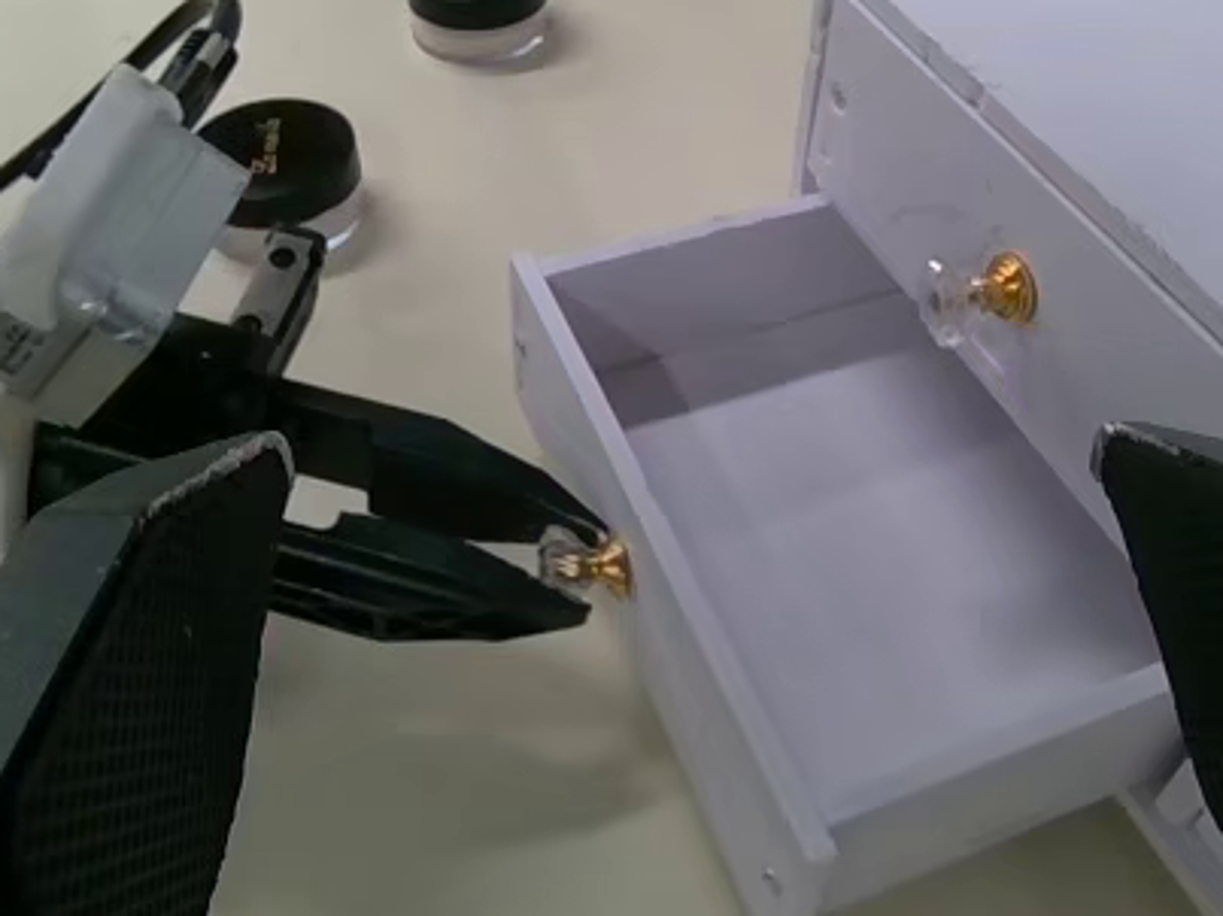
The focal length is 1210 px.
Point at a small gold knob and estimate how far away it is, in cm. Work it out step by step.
Pixel: (575, 565)
Edge pixels: (543, 560), (630, 569)
Span in pixels = √((630 - 543)² + (569 - 560)²) = 87 px
True span ≈ 1.9 cm
Depth = focal length · true span / span in pixels = 1210 · 1.9 / 87 = 26.4 cm
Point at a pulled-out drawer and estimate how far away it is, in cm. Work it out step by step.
Pixel: (899, 659)
Edge pixels: (707, 225), (985, 845)
Span in pixels = √((985 - 707)² + (845 - 225)²) = 679 px
True span ≈ 15.0 cm
Depth = focal length · true span / span in pixels = 1210 · 15.0 / 679 = 26.7 cm
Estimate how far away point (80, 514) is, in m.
0.08
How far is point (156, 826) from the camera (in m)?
0.07
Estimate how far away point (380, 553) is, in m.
0.24
